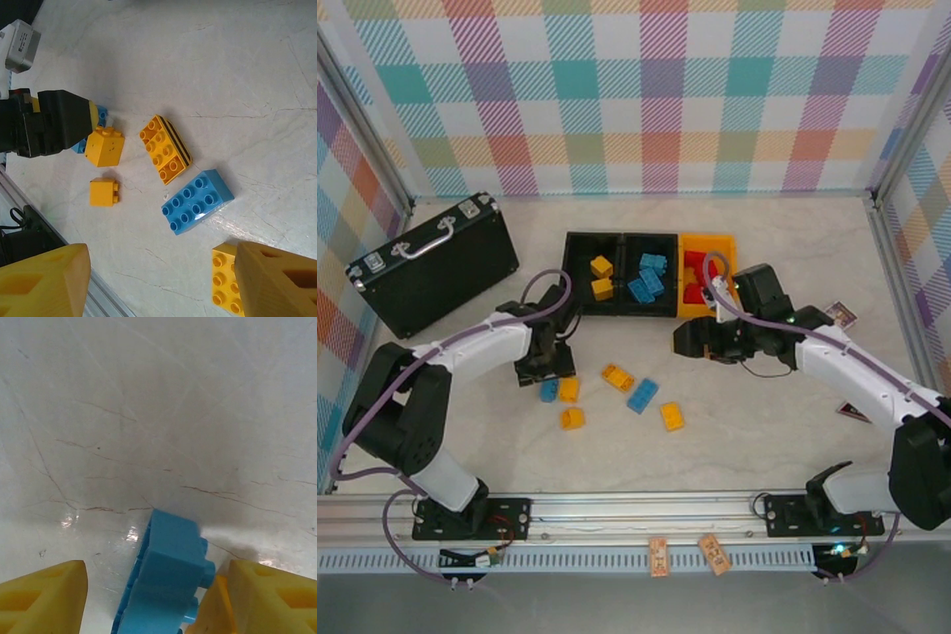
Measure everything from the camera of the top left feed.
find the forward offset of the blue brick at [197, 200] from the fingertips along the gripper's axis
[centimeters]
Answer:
About 11.9 centimeters.
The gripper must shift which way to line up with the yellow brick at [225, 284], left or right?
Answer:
Right.
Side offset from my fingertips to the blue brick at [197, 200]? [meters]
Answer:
Right by 0.032 meters.
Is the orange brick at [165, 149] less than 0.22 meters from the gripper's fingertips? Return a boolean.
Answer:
True
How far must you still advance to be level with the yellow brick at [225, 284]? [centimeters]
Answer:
About 7.5 centimeters.
